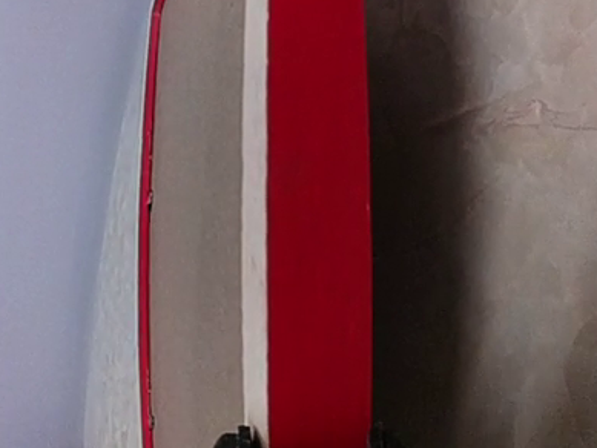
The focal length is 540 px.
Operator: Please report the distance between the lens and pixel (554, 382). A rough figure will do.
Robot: around 15 cm
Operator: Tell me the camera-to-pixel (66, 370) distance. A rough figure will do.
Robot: around 70 cm
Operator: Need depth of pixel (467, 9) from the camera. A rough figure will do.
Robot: around 19 cm
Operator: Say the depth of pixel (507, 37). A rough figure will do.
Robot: around 18 cm
